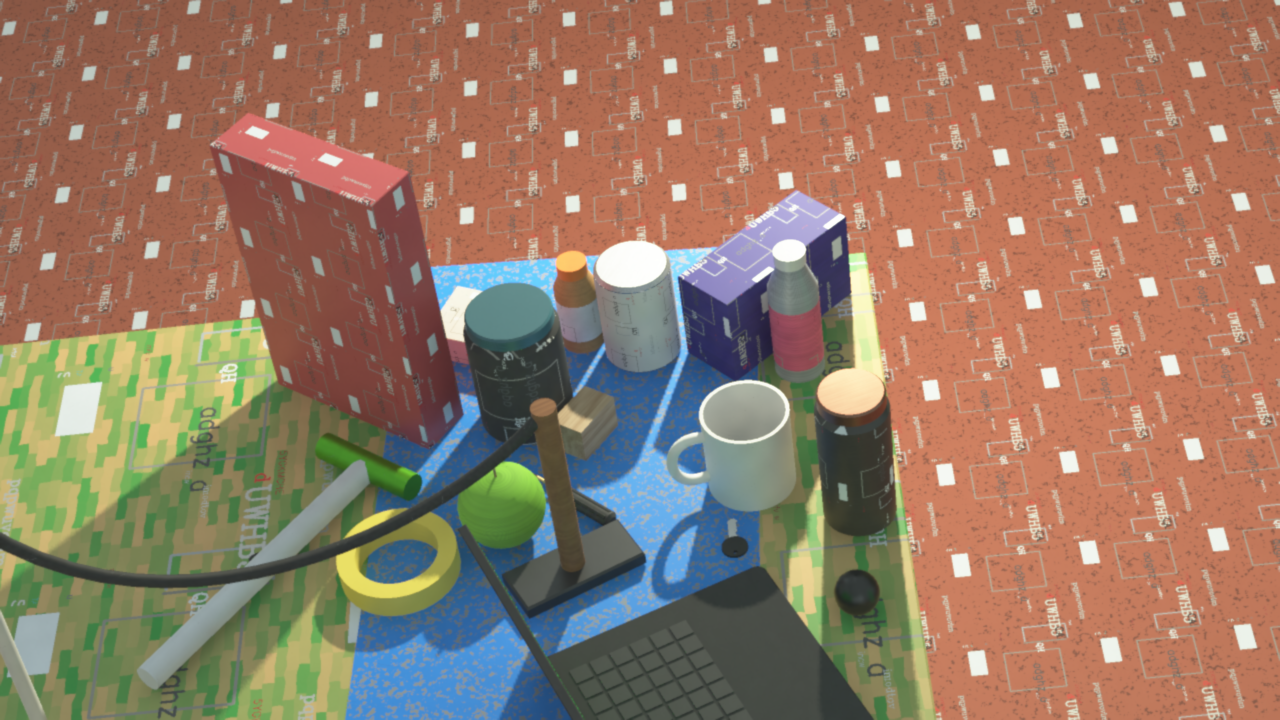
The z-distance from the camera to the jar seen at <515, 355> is 2.3 m.
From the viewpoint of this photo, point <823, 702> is 2.1 m away.
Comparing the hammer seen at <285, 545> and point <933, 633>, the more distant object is point <933, 633>.
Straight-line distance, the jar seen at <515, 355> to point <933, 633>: 1.0 m.
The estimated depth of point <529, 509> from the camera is 2.2 m.
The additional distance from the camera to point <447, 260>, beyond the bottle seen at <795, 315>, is 1.4 m.
